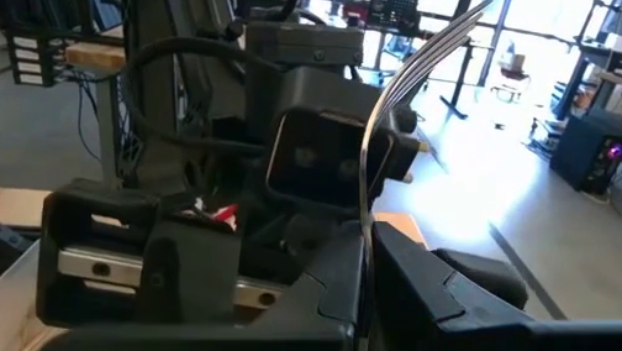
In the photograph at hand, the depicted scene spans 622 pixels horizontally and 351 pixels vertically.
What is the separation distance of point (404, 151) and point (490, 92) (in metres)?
4.833

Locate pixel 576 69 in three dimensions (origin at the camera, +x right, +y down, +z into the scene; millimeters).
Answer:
(2500, -992, 3598)

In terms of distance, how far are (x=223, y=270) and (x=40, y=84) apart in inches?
67.64

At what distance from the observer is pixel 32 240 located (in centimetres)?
50.2

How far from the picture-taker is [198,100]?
279mm

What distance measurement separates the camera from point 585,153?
117.71 inches

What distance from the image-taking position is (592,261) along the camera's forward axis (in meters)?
2.206

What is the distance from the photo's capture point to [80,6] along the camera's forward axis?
1447 mm

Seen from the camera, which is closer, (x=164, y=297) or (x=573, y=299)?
(x=164, y=297)

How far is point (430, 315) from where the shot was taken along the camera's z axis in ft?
0.205

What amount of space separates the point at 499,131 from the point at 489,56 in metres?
0.873

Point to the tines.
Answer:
[443, 35]

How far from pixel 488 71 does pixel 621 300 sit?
3.042 metres

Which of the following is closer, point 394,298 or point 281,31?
point 394,298

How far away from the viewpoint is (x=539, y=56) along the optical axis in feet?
13.444

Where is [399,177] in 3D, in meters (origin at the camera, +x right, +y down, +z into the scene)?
(0.036, 0.001, 0.162)

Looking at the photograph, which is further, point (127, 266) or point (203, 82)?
point (203, 82)

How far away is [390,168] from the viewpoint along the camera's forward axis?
0.521ft
